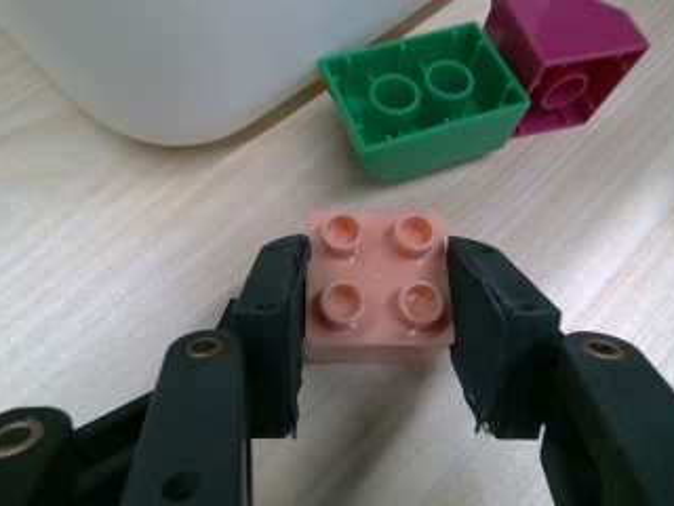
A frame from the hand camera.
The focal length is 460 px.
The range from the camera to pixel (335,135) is 14 cm.
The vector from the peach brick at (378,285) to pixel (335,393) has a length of 4 cm.
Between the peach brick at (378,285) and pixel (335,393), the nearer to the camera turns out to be the peach brick at (378,285).
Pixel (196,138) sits 12 cm from the camera.
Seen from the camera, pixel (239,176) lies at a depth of 13 cm.
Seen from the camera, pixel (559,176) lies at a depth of 14 cm.
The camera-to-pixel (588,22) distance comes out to 12 cm.
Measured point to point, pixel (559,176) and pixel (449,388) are 7 cm apart.
